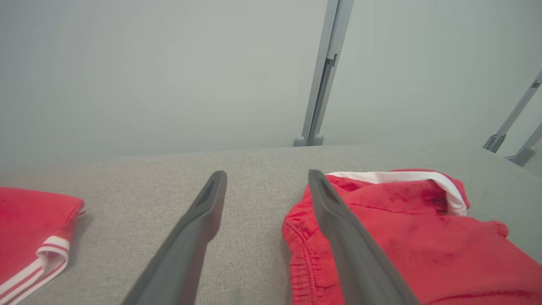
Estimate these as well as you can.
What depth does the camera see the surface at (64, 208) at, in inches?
About 7.8 inches.
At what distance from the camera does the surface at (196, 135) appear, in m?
About 0.623 meters.
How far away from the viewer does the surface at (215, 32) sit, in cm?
About 48.7 centimeters.
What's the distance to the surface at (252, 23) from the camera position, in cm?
About 49.7 centimeters.
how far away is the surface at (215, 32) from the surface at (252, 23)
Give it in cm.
About 9.1 centimeters.
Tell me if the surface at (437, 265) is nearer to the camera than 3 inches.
No.
